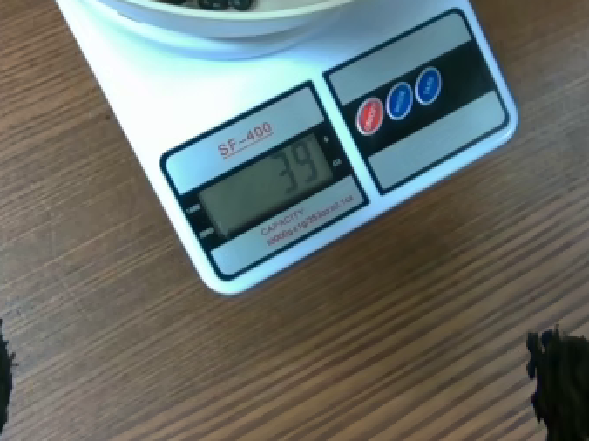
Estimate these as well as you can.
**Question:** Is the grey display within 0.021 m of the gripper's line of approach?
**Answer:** No

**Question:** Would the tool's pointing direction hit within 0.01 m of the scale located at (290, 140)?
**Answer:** No

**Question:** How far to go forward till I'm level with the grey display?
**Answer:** The grey display is 0.13 m ahead.

